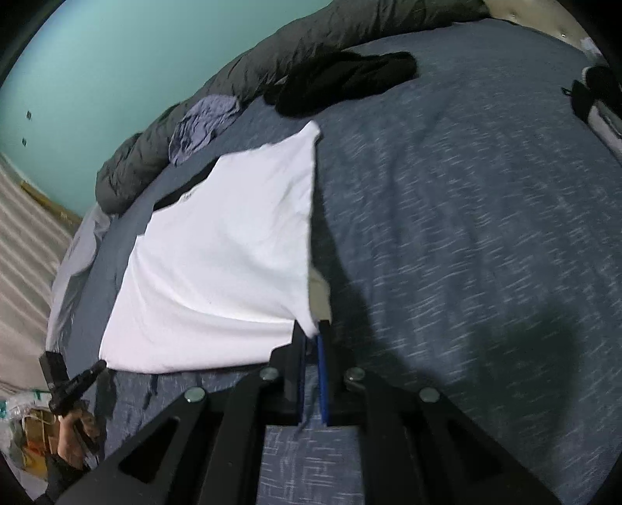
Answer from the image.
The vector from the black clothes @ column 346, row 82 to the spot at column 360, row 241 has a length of 13 in.
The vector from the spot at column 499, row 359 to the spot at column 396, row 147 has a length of 8 in.
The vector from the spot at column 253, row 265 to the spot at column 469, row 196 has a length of 7 in.
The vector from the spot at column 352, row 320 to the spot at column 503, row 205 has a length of 5 in.
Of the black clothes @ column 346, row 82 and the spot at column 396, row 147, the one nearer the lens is the spot at column 396, row 147.
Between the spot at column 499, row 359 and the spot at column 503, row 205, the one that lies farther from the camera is the spot at column 503, row 205.
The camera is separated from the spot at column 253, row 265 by 8 in.
